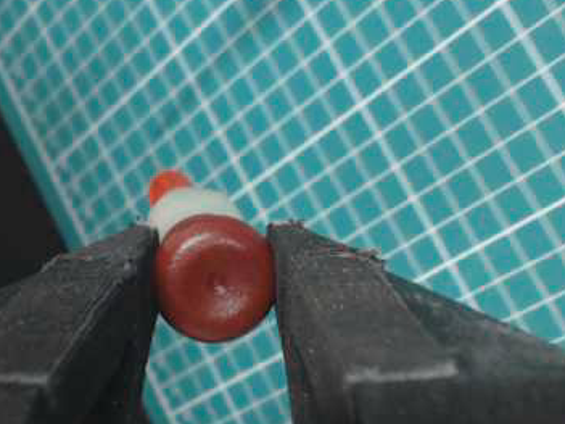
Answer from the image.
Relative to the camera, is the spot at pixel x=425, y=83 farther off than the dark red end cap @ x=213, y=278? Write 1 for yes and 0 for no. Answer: 1
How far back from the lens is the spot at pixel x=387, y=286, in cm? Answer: About 11.1 cm.
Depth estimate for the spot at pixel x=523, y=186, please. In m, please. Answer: Looks like 0.258 m.
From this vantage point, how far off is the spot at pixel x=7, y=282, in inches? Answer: 15.7 in.
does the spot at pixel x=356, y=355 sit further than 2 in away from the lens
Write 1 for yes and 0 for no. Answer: 1
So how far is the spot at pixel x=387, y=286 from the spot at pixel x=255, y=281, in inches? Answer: Roughly 1.6 in in a straight line.
